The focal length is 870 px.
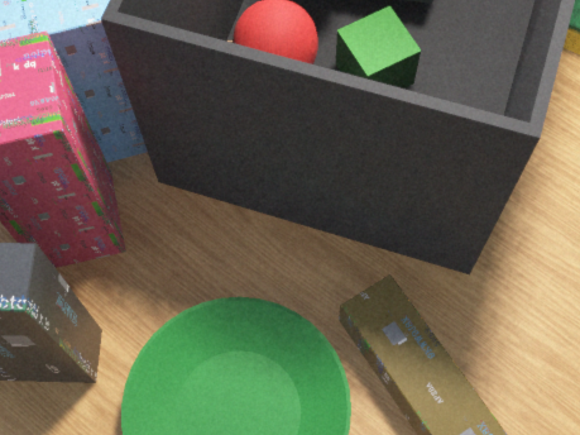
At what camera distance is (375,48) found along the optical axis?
27.59 inches

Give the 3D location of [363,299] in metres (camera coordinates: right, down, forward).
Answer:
(0.053, 0.059, 0.632)

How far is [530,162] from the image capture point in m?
0.716

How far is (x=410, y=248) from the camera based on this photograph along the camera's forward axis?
0.670m

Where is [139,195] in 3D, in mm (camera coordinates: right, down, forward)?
(-122, -18, 710)

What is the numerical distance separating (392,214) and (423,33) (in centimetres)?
21.5

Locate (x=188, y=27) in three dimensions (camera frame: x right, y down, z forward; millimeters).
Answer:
(-75, -142, 653)

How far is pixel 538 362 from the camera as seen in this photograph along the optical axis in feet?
2.134

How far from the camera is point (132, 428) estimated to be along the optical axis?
61.3 centimetres

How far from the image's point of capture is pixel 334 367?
628mm

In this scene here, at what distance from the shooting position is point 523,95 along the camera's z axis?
580 millimetres

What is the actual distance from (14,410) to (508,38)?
506mm

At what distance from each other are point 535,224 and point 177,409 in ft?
1.026

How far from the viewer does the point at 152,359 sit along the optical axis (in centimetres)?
63.5

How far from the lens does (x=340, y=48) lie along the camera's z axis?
72.2cm
